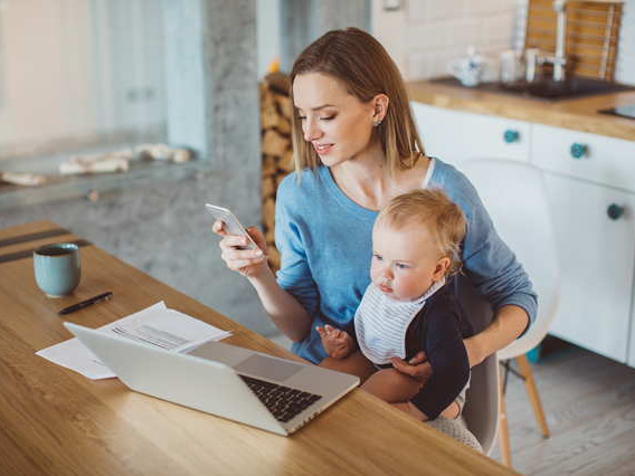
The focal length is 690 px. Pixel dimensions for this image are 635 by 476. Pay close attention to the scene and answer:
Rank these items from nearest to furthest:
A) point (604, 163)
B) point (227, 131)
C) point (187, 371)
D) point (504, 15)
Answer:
point (187, 371) < point (604, 163) < point (227, 131) < point (504, 15)

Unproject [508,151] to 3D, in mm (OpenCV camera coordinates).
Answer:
(752, -342, 2727)

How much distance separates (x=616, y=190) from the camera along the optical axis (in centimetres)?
237

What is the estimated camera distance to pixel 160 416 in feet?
3.34

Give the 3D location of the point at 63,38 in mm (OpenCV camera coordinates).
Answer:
(-953, -747, 2559)

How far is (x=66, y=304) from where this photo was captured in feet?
4.64

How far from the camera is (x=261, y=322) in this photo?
125 inches

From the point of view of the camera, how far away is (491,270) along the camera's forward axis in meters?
1.48

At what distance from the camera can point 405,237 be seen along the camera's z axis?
1.29 metres

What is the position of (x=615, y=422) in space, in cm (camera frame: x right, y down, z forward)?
(103, 64, 239)

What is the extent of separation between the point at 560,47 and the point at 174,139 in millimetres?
1796

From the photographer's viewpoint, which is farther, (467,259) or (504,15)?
(504,15)

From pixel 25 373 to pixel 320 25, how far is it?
7.14ft

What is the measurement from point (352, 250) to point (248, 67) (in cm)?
151

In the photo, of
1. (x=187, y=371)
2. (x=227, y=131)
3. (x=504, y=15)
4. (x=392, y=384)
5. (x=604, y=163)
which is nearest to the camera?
(x=187, y=371)

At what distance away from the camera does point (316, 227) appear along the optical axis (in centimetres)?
156

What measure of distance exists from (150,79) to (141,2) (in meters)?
0.30

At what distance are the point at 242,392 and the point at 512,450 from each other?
1.60 metres

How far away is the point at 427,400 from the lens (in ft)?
4.00

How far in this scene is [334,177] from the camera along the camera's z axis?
159 centimetres

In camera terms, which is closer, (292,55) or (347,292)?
(347,292)

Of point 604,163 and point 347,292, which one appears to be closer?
point 347,292

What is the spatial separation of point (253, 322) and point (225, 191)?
641 millimetres
